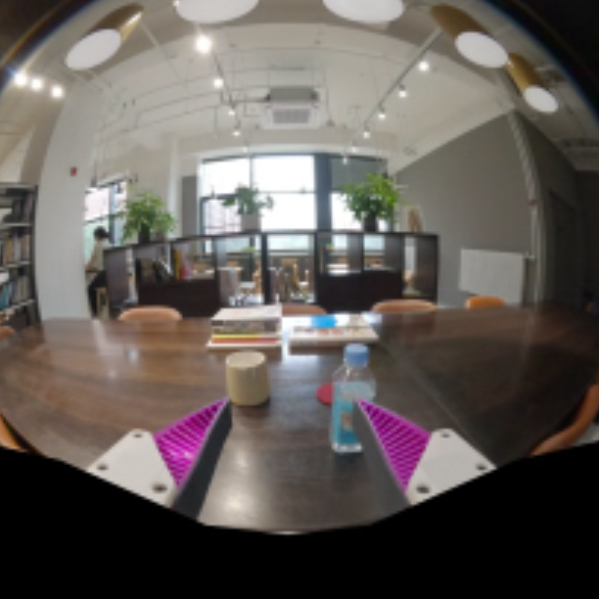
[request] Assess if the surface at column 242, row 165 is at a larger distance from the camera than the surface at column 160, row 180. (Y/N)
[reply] Y
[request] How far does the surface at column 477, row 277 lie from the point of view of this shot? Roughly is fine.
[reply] 3.4 metres
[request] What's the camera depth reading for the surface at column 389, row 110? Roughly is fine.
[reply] 4.0 metres
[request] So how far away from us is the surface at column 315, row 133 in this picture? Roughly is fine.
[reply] 5.5 metres
